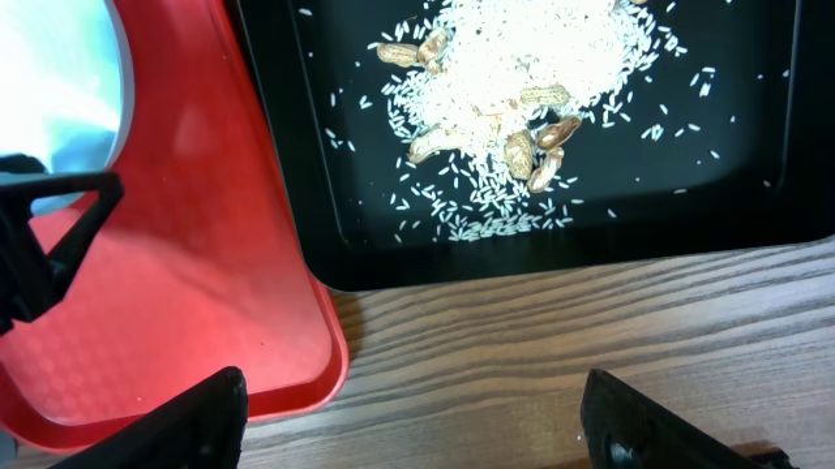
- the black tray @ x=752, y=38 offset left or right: Right by 16.5 centimeters.
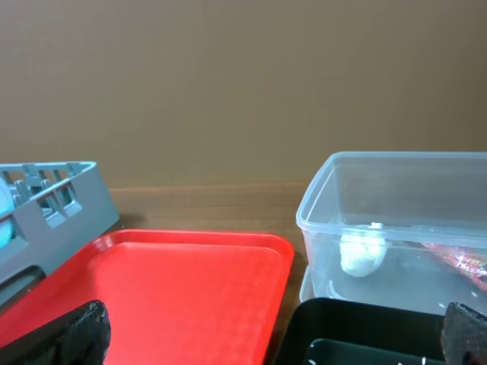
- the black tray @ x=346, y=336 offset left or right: Right by 6.1 centimeters.
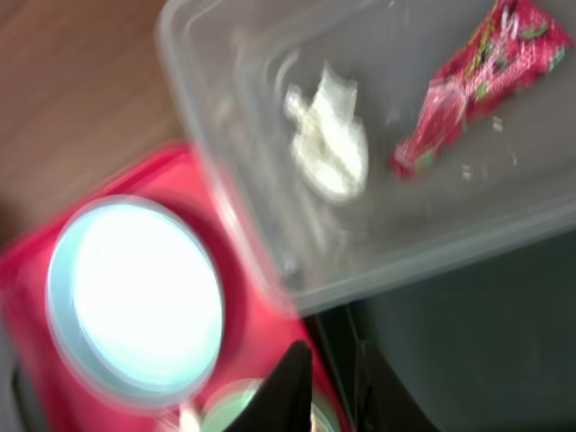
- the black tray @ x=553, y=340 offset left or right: Right by 15.6 centimeters.
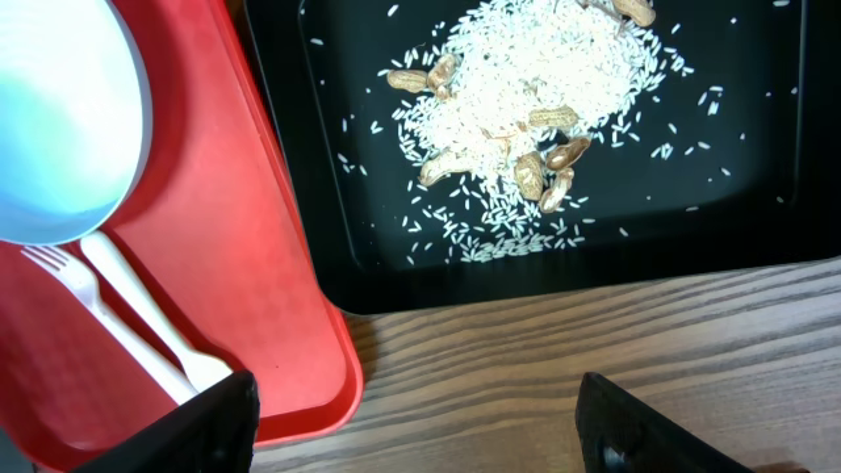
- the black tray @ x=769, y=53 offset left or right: Right by 17.2 centimeters.
